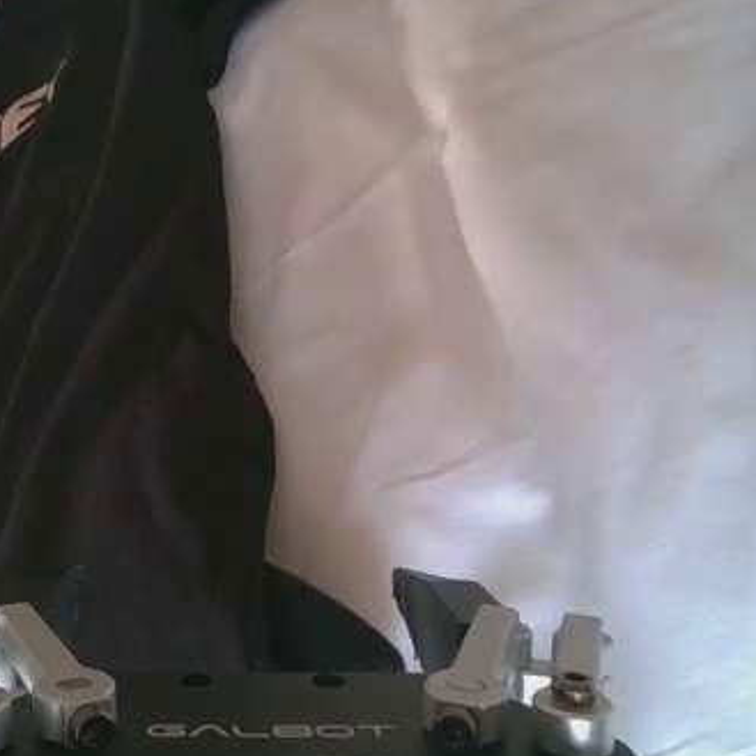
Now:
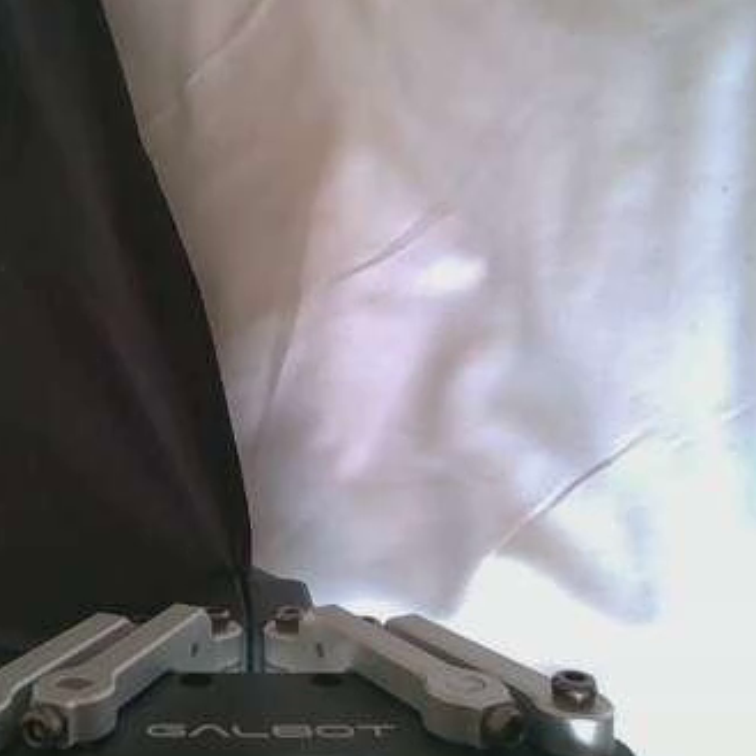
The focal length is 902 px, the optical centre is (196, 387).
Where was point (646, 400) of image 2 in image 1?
[708, 695]
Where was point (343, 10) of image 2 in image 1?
[446, 215]
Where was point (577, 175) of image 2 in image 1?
[662, 426]
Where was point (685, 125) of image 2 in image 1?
out of view
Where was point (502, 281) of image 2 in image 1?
[565, 522]
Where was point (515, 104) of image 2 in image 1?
[606, 339]
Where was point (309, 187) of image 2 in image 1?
[378, 383]
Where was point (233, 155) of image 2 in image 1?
[309, 336]
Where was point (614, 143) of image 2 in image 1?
[708, 400]
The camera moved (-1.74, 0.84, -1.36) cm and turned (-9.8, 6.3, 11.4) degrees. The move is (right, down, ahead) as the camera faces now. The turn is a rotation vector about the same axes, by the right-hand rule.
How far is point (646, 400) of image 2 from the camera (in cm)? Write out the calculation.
In image 1: (708, 695)
Lens distortion: small
Without the rotation = (708, 695) rotated by (9.8, -6.3, -11.4) degrees = (602, 433)
Shift in x = 602 - 646 = -44 px
Pixels from centre = 602 - 196 = 406 px
Depth = (focal length * move right - pixels from centre * move ahead) / shift = (902 * (-1.74) - 406 * (-1.36)) / (-44) = (-1569.48 - (-552.16)) / (-44) = -1017.32 / (-44) = 23.1 cm
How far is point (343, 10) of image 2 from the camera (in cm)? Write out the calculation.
In image 1: (446, 215)
Lens distortion: small
Without the rotation = (446, 215) rotated by (9.8, -6.3, -11.4) degrees = (297, 16)
Shift in x = 297 - 343 = -46 px
Pixels from centre = 297 - 196 = 101 px
Depth = (focal length * move right - pixels from centre * move ahead) / shift = (902 * (-1.74) - 101 * (-1.36)) / (-46) = (-1569.48 - (-137.36)) / (-46) = -1432.12 / (-46) = 31.1 cm
